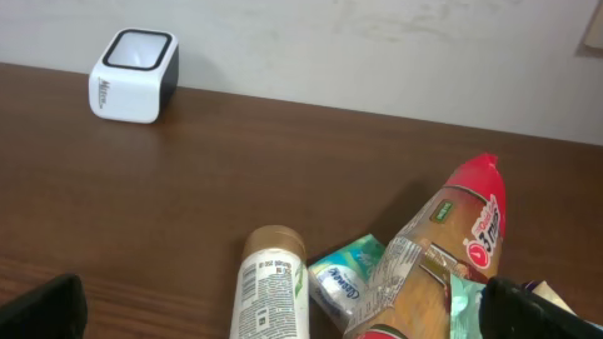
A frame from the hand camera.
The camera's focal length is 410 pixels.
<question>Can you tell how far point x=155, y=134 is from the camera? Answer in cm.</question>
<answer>49.3 centimetres from the camera.</answer>
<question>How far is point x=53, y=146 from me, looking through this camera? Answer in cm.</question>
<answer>Maybe 44.2 centimetres.</answer>
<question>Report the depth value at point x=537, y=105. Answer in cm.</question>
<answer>I'd say 60.6 centimetres.</answer>
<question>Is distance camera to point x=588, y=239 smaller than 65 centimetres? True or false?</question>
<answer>true</answer>
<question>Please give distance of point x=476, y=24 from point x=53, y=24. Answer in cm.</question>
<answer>About 62.1 centimetres.</answer>
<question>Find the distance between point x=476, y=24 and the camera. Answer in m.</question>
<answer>The depth is 0.550 metres.</answer>
